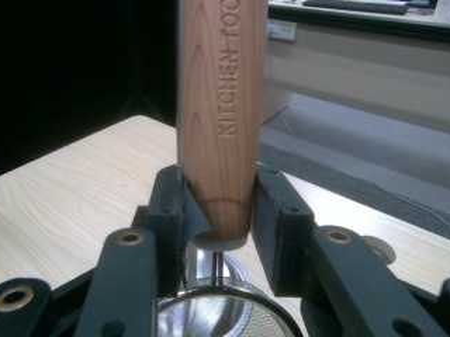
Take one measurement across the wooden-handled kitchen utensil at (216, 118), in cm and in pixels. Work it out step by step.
Physical size ≈ 2.4 cm
Edge pixels: (179, 117), (259, 121)
Size in pixels = √((259 − 179)² + (121 − 117)²) = 80 px
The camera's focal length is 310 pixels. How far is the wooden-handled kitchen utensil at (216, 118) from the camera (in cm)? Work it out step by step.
Distance from the camera = focal length × physical size ÷ size in pixels = 310 × 2.4 ÷ 80 = 9.3 cm
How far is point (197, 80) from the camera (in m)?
0.088
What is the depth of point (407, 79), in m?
1.333
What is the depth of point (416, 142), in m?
1.926
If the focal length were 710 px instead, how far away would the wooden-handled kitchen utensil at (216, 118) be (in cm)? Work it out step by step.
Distance from the camera = focal length × physical size ÷ size in pixels = 710 × 2.4 ÷ 80 = 21.3 cm
